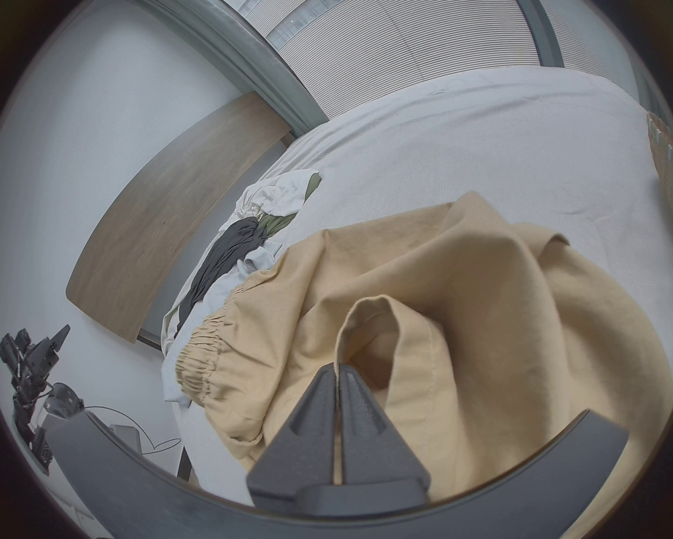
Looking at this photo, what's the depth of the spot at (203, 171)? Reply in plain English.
In camera coordinates, the spot at (203, 171) has a depth of 69.0cm.
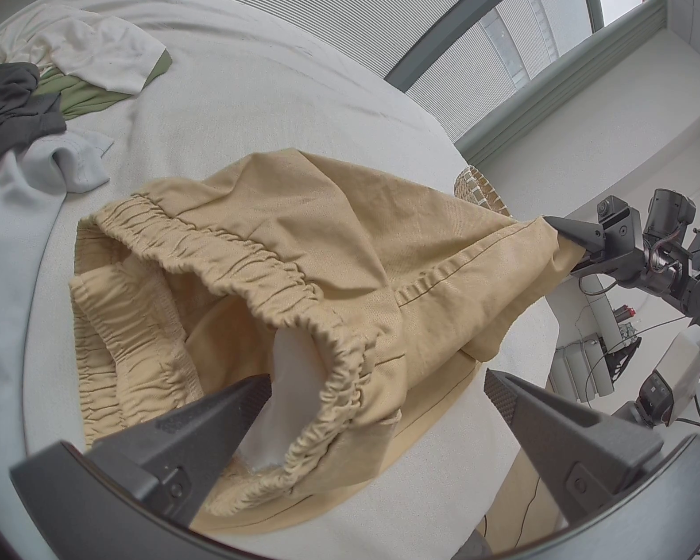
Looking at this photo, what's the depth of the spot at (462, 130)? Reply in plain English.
In camera coordinates, the spot at (462, 130) has a depth of 136.6cm.
